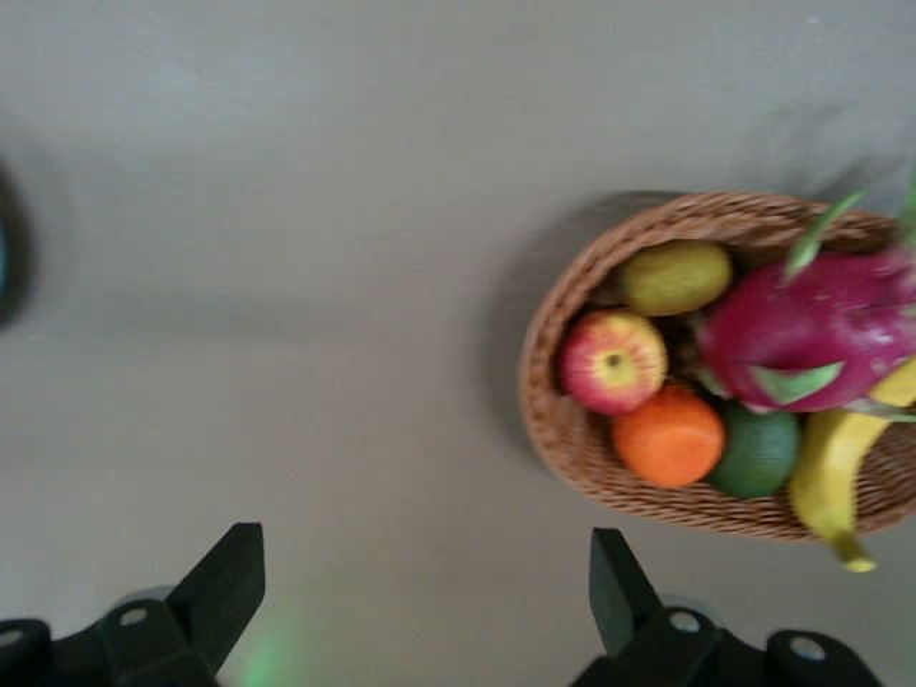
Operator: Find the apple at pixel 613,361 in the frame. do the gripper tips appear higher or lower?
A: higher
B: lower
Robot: B
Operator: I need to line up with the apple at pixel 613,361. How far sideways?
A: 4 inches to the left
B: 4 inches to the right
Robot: B
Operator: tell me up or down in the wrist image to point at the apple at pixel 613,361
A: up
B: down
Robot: A
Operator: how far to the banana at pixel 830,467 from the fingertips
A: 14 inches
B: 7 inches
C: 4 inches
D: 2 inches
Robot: A
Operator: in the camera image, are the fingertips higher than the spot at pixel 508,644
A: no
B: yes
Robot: B
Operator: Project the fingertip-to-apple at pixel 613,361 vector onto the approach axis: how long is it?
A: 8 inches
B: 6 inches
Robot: A
